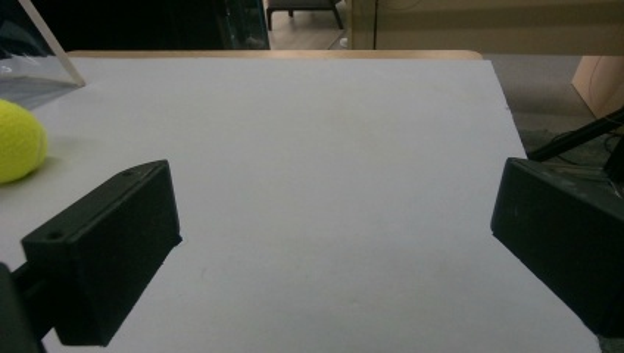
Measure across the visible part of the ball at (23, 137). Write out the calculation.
True span ≈ 5.5 cm
Endpoints: (23, 108), (23, 177)
Apparent span = 177 − 108 = 69 px
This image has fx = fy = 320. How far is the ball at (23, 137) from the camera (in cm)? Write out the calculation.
Depth = focal length × true span ÷ apparent span = 320 × 5.5 ÷ 69 = 25.5 cm
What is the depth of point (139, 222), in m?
0.072
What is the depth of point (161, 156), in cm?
26.8
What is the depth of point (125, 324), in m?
0.151
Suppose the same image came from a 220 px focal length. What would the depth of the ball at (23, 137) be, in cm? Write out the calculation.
Depth = focal length × true span ÷ apparent span = 220 × 5.5 ÷ 69 = 17.5 cm
